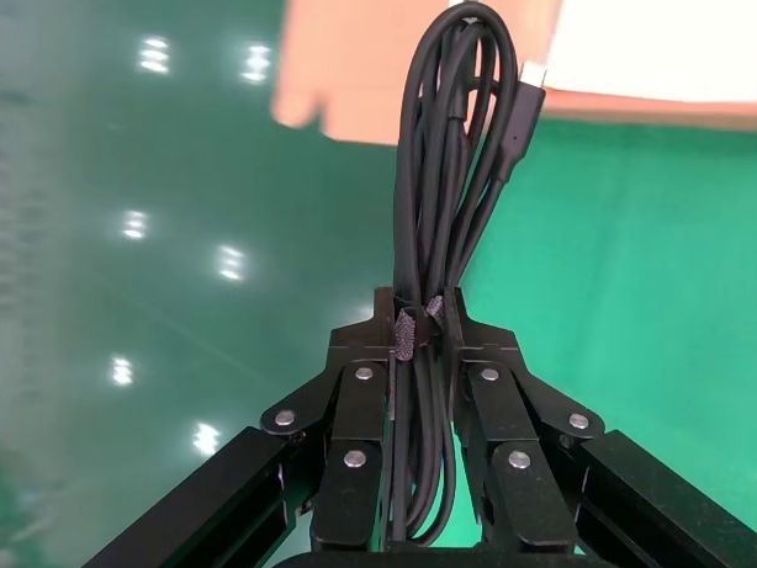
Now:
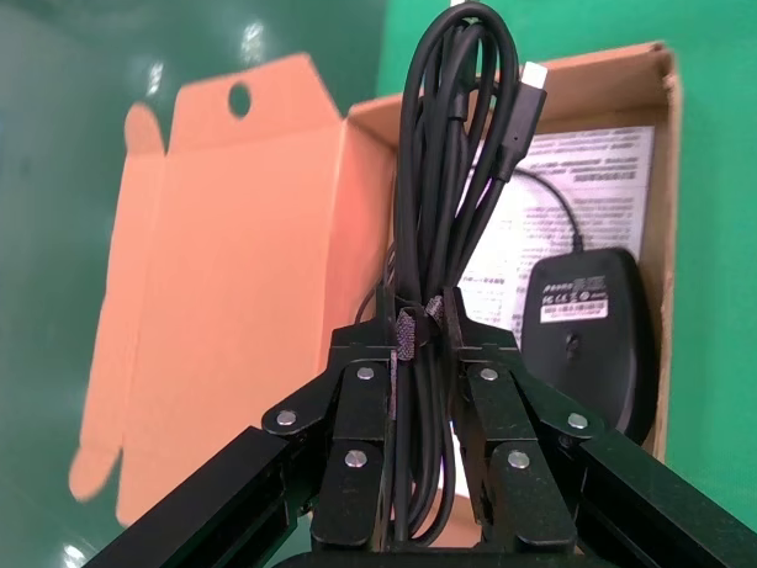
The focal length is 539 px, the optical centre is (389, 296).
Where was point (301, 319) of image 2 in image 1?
out of view
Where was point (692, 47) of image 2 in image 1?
out of view
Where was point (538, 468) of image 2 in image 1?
on the gripper
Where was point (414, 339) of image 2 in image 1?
moved
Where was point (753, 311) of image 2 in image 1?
out of view
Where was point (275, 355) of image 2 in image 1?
out of view
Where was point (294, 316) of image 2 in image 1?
out of view
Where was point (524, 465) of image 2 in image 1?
on the gripper
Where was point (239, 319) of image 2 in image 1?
out of view
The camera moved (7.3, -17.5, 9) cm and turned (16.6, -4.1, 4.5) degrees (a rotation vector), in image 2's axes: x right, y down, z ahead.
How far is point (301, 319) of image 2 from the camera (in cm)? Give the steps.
Match in image 1: out of view, so can't triangulate
Depth by eye ≈ 30.8 cm
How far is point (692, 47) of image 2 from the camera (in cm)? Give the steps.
Match in image 1: out of view, so can't triangulate
Depth by eye ≈ 26.3 cm
